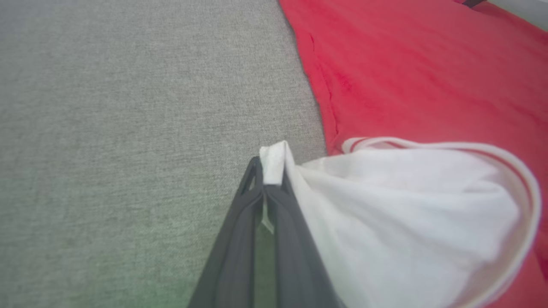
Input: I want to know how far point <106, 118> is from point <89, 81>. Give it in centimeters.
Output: I'd say 3.6 centimeters.
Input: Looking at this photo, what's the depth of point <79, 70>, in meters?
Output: I'd say 0.135 meters.
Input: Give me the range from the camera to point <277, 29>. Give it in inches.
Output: The camera is 6.9 inches from point <277, 29>.
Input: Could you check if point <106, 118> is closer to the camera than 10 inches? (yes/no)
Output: yes
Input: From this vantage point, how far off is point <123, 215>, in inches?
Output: The camera is 3.8 inches from point <123, 215>.
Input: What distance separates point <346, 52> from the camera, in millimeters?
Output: Approximately 162 millimeters.
